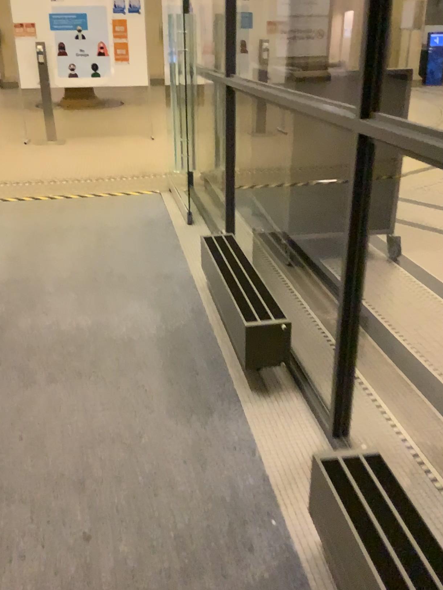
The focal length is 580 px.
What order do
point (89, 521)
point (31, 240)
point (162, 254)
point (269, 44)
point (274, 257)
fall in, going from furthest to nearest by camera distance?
point (269, 44)
point (31, 240)
point (162, 254)
point (274, 257)
point (89, 521)

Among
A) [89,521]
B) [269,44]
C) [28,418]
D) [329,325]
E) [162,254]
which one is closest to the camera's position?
[89,521]

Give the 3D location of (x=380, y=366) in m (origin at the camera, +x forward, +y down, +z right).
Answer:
(2.54, 0.31, 0.69)

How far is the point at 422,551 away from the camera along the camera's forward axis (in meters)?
1.31

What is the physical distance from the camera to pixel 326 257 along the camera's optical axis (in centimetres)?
386

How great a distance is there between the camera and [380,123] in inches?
61.1

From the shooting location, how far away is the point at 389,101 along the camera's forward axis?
367 centimetres

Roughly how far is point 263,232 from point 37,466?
2143mm

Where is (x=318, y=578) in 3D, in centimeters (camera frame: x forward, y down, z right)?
(160, 77, 26)

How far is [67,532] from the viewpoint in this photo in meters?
1.75

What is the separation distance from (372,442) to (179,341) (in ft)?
3.45

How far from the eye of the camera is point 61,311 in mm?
3147

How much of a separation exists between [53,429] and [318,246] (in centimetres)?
242

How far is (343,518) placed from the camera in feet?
4.69

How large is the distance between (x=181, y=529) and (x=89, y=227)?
315 cm

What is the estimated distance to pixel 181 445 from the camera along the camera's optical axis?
2123 mm

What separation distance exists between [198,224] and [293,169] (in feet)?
3.44

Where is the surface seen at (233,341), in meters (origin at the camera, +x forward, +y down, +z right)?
(2.80, 0.23, 0.06)

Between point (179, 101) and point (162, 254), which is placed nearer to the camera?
point (162, 254)

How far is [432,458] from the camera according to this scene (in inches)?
78.2

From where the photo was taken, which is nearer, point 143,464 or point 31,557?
point 31,557

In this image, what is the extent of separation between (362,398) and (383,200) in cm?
110

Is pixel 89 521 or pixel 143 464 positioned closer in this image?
pixel 89 521
